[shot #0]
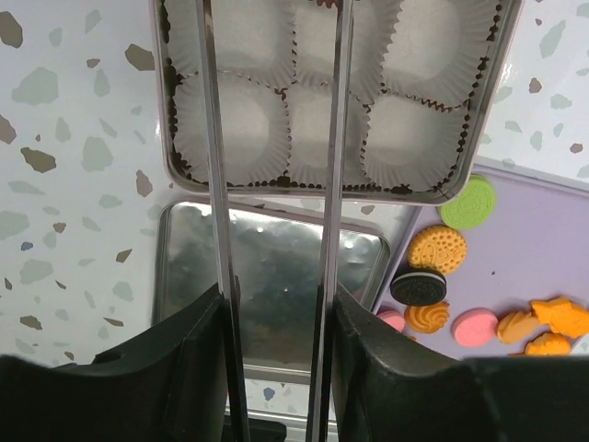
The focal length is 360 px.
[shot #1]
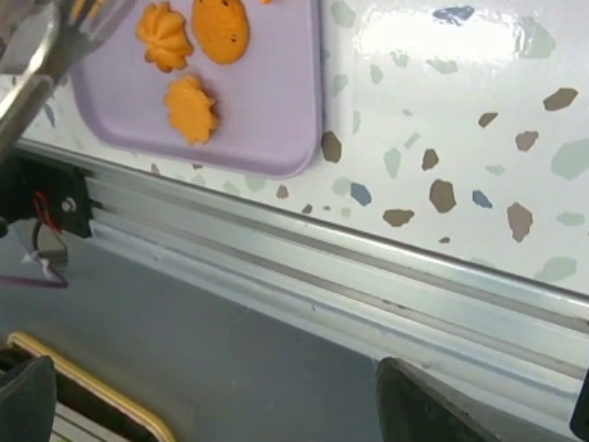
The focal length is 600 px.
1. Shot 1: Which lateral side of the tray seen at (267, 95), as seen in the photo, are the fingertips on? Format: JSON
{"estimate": "left"}
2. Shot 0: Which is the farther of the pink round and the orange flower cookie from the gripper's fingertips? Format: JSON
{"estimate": "pink round"}
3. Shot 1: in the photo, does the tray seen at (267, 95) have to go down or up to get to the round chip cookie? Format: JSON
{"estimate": "up"}
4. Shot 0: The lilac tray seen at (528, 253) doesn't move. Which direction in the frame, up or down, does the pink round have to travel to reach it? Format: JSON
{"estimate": "up"}
